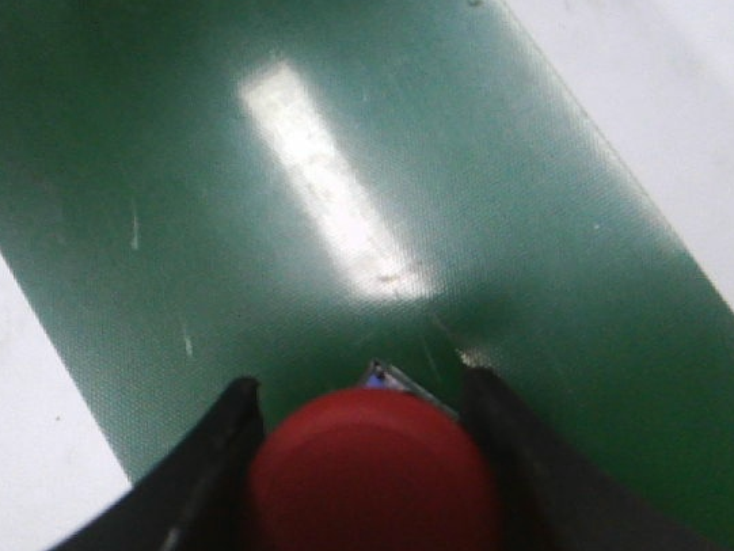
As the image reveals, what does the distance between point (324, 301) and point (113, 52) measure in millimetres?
90

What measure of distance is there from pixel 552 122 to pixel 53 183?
0.434 ft

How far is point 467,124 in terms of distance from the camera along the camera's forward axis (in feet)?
0.563

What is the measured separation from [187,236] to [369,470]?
0.103 metres

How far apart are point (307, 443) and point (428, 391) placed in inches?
3.12

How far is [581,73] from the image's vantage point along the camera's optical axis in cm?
24.4

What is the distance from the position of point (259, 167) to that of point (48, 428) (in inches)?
5.44

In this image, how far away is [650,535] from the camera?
0.069 metres

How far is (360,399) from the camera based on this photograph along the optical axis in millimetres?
96

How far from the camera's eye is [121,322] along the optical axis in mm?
173

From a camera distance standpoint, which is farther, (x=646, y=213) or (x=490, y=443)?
(x=646, y=213)

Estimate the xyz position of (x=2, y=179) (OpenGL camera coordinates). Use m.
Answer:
(-0.098, 0.026, -0.179)

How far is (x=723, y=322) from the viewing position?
0.537ft

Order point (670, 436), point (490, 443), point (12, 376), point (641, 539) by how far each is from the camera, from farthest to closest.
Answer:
point (12, 376)
point (670, 436)
point (490, 443)
point (641, 539)

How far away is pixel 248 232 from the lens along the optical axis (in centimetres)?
17.3

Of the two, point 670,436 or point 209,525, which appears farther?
point 670,436

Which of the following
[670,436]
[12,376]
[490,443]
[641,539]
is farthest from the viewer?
[12,376]

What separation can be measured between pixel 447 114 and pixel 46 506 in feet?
0.640

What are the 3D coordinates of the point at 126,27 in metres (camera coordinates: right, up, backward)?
(-0.066, 0.068, -0.180)

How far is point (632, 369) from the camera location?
16.5 centimetres

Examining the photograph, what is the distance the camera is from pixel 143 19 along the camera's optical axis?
0.590 ft

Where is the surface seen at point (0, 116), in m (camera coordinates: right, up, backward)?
(-0.100, 0.043, -0.180)

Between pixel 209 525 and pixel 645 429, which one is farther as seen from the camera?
pixel 645 429
